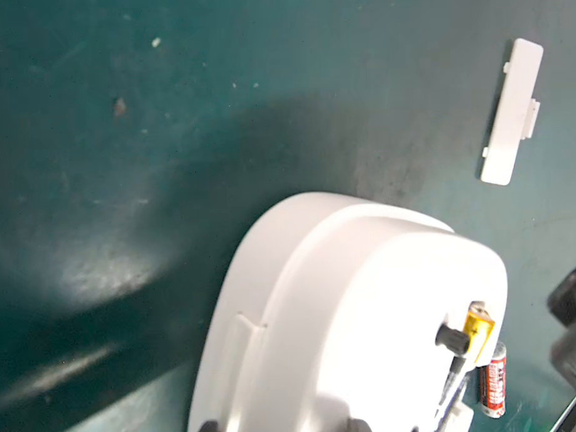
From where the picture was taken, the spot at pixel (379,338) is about 9.6 centimeters away.
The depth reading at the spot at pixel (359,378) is 9.3 centimeters.
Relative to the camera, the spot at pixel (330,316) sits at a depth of 8.6 centimeters.
